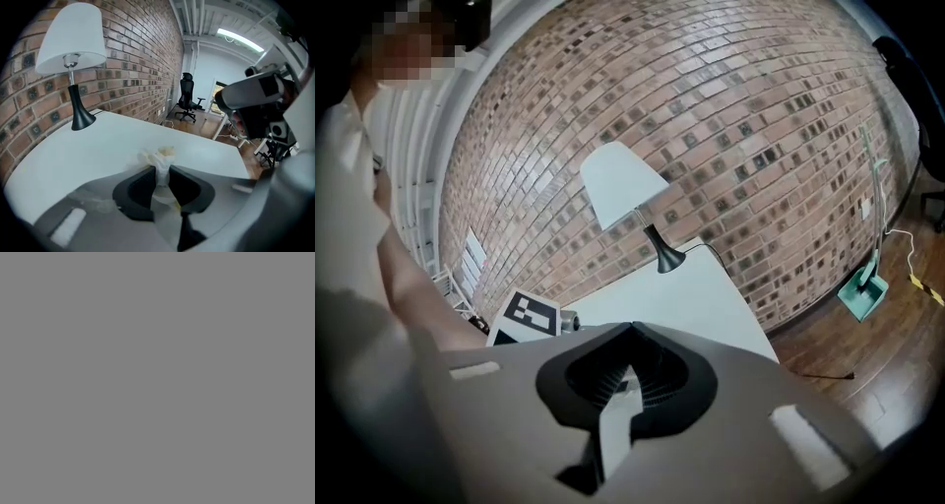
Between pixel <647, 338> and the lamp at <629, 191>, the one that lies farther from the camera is the lamp at <629, 191>.
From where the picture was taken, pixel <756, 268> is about 48 centimeters away.
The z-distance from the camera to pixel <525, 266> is 76 centimeters.
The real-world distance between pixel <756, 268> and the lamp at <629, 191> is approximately 56 centimeters.
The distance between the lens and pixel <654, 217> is 51 centimeters.
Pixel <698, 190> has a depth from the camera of 45 centimeters.
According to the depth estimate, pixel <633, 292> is 44 centimeters from the camera.
